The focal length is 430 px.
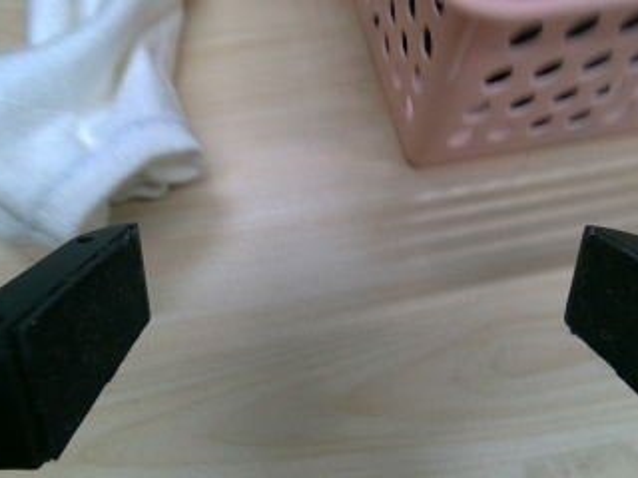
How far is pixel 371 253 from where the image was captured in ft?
0.524

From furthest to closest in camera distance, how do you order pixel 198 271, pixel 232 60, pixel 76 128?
pixel 232 60 > pixel 198 271 > pixel 76 128

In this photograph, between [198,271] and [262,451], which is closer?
[262,451]

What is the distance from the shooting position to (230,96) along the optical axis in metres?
0.183

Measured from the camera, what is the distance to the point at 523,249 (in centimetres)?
16.1

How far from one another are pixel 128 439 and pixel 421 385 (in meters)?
0.096

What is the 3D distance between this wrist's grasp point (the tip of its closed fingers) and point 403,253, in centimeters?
5.0

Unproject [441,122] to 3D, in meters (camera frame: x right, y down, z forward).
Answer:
(0.040, -0.038, 0.141)

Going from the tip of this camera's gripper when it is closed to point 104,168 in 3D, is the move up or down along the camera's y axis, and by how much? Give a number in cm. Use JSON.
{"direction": "up", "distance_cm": 2.8}

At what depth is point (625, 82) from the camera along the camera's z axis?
137 mm

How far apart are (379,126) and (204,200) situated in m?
0.077

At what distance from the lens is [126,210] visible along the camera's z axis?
0.541 ft

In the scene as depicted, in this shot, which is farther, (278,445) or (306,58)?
(306,58)

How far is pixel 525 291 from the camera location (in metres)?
0.155

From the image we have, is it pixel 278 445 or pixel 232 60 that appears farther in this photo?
pixel 232 60

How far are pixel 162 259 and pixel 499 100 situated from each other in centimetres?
12.6

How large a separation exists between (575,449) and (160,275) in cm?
15.1

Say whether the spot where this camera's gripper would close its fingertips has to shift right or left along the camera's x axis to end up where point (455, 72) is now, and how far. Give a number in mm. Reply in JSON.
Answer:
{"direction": "right", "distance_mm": 26}

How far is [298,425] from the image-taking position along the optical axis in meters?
0.139

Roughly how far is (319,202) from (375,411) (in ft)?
0.254

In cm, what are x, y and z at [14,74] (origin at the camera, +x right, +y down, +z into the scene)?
(-9.0, -4.9, 12.9)

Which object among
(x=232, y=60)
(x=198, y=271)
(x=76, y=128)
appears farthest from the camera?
(x=232, y=60)

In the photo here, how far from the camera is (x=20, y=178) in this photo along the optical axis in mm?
125

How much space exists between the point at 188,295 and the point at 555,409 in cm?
13.0

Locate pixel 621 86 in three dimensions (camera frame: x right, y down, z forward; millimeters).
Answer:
(99, -50, 139)

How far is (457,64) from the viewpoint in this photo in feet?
0.380

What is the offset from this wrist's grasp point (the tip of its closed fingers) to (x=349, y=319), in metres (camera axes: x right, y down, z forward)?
(-0.001, 0.021, 0.038)
